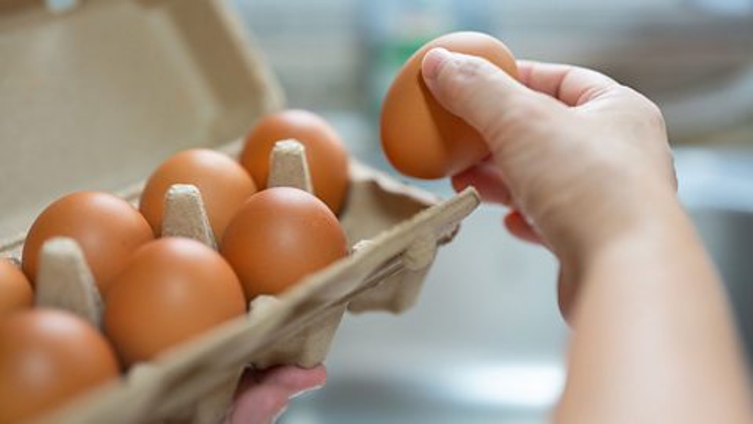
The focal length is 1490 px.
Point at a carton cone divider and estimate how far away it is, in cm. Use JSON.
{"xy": [68, 280], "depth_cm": 46.8}
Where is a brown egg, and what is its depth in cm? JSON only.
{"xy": [432, 123], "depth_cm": 54.8}
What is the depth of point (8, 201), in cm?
58.5
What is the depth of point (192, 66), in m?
0.656
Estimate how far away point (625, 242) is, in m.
0.478
